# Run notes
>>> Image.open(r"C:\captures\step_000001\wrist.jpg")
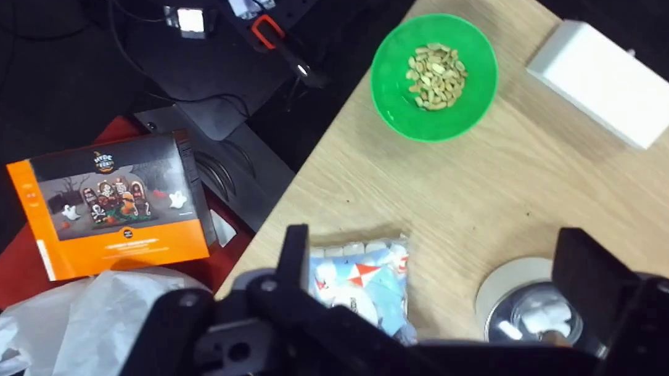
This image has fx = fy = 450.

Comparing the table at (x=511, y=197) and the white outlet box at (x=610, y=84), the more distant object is the table.
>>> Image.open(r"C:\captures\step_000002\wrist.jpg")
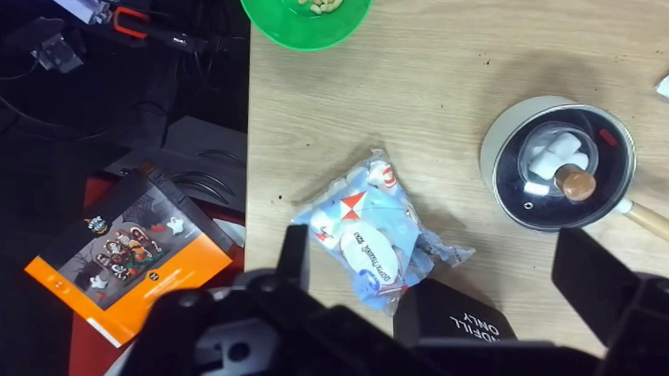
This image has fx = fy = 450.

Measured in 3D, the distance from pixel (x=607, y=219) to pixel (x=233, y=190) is 716 mm.
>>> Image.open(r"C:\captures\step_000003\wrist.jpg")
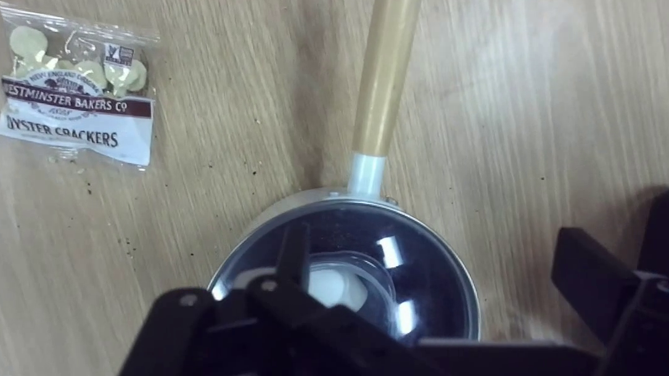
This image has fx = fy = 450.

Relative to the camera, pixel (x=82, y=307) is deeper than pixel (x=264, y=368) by 221 mm.
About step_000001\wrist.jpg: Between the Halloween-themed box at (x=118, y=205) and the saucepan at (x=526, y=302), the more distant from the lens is the Halloween-themed box.
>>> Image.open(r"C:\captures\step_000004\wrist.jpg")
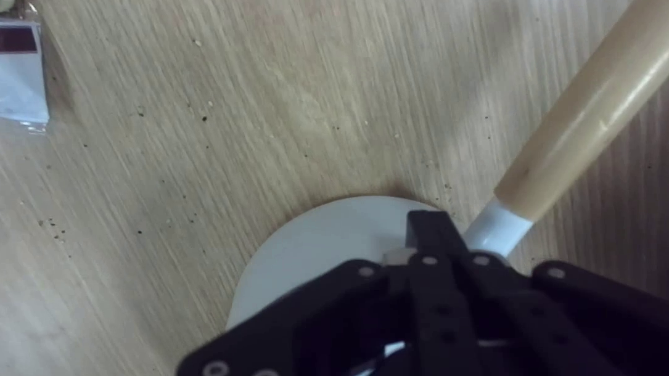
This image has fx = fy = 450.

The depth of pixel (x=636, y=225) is 266 mm.
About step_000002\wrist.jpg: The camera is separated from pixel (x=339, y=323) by 92 mm.
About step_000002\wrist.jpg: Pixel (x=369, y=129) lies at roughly 628 mm from the camera.
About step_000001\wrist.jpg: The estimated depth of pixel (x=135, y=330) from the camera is 824 mm.
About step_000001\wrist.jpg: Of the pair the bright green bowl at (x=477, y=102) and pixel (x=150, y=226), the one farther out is pixel (x=150, y=226).
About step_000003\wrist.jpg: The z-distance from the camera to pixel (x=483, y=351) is 93 mm.
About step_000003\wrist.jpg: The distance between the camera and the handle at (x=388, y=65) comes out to 247 mm.
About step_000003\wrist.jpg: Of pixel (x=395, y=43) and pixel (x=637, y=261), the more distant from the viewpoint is pixel (x=637, y=261).
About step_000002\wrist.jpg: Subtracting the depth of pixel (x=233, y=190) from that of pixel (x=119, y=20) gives -457 mm.
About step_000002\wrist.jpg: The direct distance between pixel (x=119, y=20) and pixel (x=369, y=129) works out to 335 mm.
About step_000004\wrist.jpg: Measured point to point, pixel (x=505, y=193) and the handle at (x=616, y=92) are 53 mm apart.
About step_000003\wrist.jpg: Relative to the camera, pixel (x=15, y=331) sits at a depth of 335 mm.
